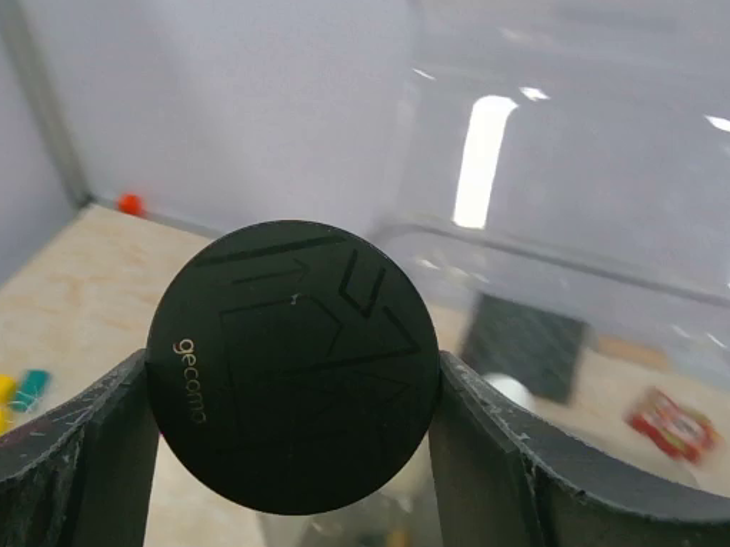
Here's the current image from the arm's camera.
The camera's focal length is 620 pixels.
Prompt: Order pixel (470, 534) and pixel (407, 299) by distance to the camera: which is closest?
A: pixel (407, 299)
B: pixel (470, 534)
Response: B

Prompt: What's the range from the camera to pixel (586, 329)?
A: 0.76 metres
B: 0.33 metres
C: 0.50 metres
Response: A

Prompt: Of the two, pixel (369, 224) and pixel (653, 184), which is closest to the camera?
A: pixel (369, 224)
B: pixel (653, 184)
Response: B

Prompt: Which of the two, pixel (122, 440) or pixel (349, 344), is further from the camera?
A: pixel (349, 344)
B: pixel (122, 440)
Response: A

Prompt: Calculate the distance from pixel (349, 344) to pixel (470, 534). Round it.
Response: 0.04 metres

